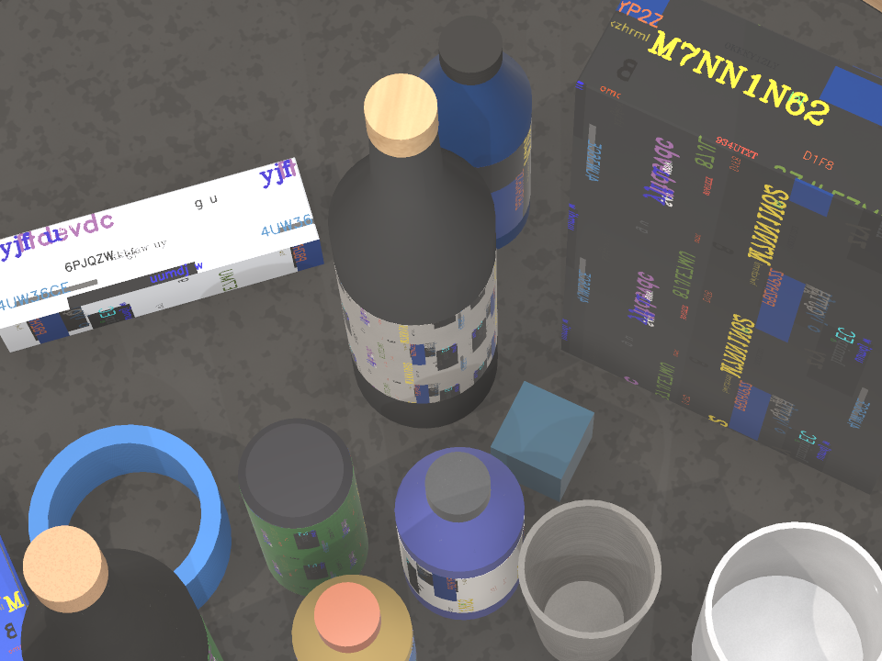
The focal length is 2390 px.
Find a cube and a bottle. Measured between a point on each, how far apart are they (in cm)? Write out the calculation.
Cube: pixel (543, 440), depth ≈ 119.5 cm
Bottle: pixel (353, 622), depth ≈ 108.4 cm
Gap in the image plane ≈ 12.0 cm
Depth gap = 119.5 - 108.4 = 11.1 cm
Total distance = sqrt(gap in the image plane^2 + depth gap^2) = sqrt(12.0^2 + 11.1^2) = 16.3 cm
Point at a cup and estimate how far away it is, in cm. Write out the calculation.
Pixel: (588, 578)
Edge pixels: (519, 580), (660, 580)
Span in pixels = 660 - 519 = 141 px
Actual span ≈ 6.5 cm
Distance from the camera = focal length * actual span / span in pixels = 2390 * 6.5 / 141 = 110.2 cm
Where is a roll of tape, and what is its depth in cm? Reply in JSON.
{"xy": [134, 456], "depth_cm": 121.2}
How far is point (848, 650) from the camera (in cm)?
118.9
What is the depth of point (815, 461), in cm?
121.6
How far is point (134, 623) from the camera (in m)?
0.971
